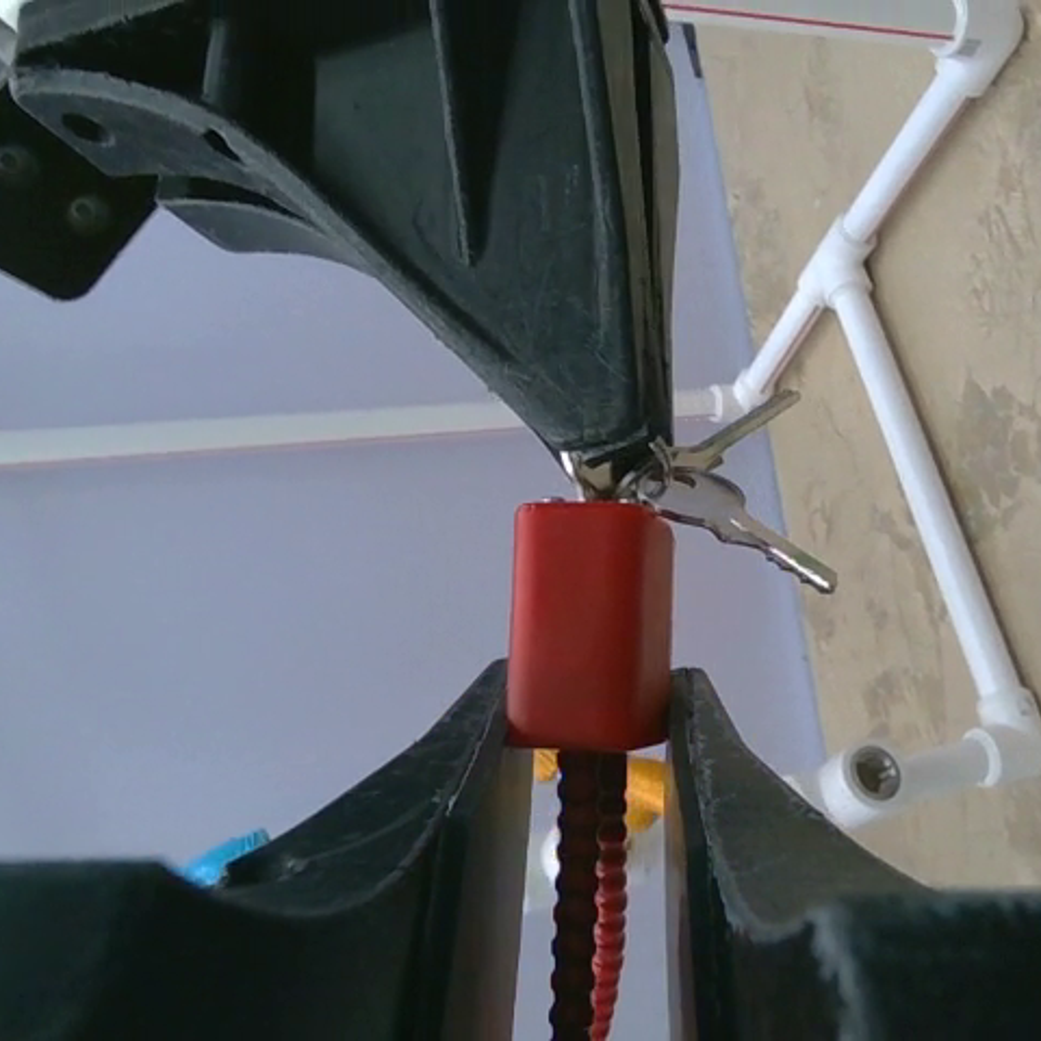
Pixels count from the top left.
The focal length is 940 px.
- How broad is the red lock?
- 20 mm
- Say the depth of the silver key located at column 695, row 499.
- 134 mm
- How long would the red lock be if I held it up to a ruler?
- 29 mm
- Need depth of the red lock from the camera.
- 112 mm
